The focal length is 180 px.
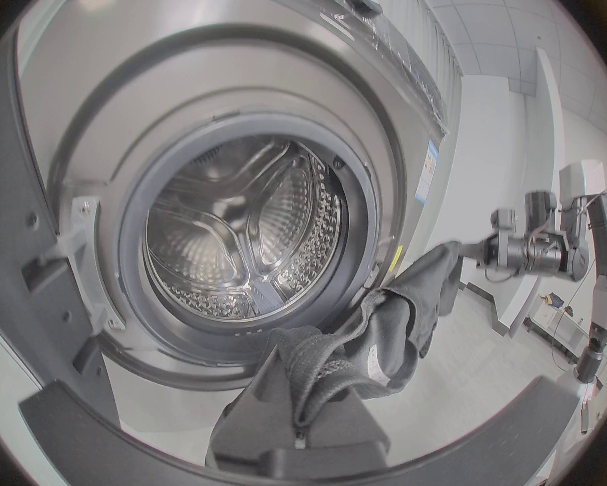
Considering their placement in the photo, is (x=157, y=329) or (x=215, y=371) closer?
(x=157, y=329)

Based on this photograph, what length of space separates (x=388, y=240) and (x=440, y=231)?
228.4cm

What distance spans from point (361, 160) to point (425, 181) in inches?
7.55

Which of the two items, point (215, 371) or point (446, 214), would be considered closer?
point (215, 371)

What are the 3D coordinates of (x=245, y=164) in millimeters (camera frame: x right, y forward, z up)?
(-140, 390, 191)

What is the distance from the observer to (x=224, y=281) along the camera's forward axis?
0.475 m

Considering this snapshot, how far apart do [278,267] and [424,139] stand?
51.1 cm

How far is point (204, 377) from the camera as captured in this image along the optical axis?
0.633 feet

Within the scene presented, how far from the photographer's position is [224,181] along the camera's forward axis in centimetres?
37.7

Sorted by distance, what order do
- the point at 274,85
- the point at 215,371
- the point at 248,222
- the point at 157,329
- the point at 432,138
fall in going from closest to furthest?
1. the point at 274,85
2. the point at 157,329
3. the point at 215,371
4. the point at 432,138
5. the point at 248,222

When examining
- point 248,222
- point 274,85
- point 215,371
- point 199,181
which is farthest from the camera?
point 248,222

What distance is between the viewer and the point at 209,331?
0.766 feet

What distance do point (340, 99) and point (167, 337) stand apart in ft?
1.038

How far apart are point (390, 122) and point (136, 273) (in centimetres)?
32.1

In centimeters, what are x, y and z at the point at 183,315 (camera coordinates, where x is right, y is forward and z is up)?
(-17.0, 20.7, -10.4)

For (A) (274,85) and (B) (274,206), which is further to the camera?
(B) (274,206)

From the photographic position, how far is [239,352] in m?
0.221

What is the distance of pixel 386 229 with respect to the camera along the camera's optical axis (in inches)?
11.07

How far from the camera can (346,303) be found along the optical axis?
0.977 ft

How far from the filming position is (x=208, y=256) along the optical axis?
43.1 cm

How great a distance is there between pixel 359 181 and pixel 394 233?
0.145m

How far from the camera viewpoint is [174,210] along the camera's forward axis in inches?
13.56

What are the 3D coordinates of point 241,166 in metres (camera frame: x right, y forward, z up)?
(-0.148, 0.386, 0.185)
